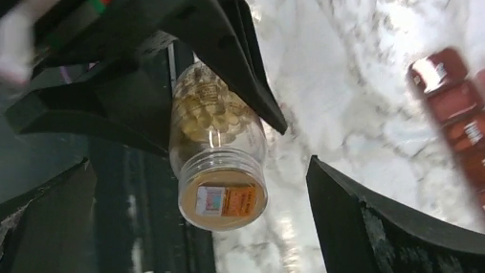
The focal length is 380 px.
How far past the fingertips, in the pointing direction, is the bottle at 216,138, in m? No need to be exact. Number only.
0.02
